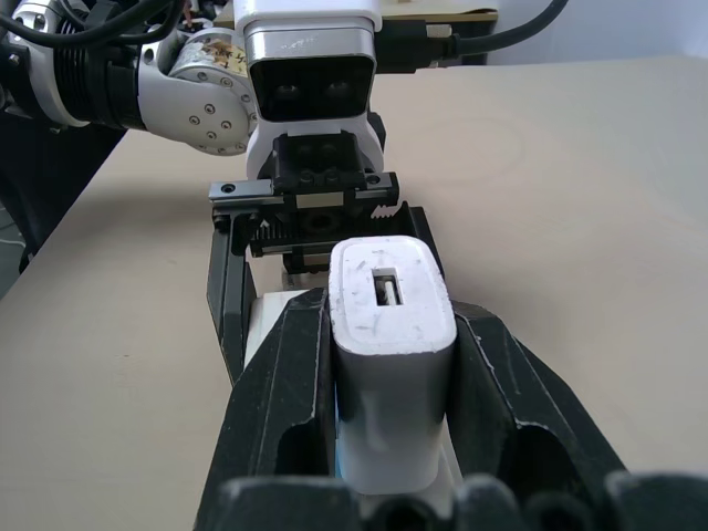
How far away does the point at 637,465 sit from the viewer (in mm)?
146

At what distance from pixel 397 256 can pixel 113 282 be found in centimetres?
19.6

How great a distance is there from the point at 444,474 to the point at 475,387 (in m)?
0.042

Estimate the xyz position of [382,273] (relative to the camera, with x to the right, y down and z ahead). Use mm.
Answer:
(7, 2, 89)

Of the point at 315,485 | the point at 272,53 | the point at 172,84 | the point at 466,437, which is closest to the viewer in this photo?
the point at 315,485

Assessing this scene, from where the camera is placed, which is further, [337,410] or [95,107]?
[95,107]

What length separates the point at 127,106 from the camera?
241mm

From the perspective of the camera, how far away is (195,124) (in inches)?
9.83

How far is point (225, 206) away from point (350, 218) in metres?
0.050

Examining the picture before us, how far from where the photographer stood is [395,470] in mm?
94

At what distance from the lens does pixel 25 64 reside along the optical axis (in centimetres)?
22.5

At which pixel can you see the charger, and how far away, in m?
[389, 353], 0.072 m

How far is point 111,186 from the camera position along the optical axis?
13.04 inches

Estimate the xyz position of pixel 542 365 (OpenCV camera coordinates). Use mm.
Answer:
(31, 16, 69)

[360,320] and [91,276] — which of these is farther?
[91,276]

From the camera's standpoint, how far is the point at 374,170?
19.5 centimetres

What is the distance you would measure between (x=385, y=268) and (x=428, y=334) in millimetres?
19

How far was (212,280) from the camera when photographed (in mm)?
159
